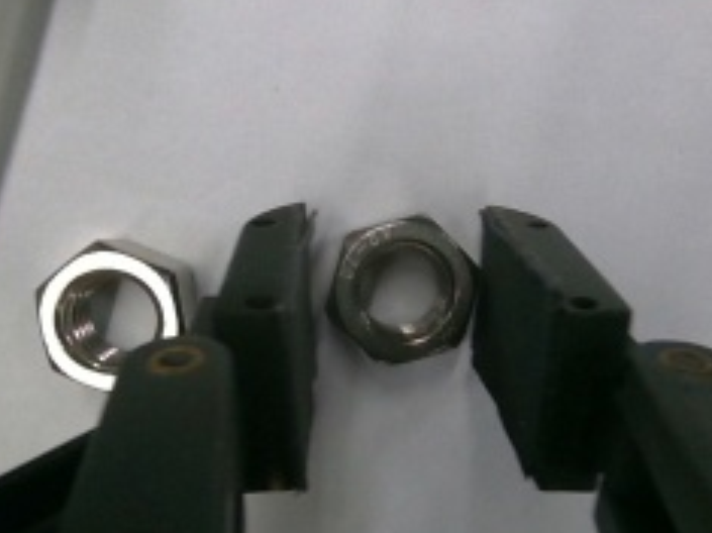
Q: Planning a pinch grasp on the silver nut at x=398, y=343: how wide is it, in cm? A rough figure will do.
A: Close to 2 cm.
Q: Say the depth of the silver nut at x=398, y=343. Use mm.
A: The depth is 95 mm.
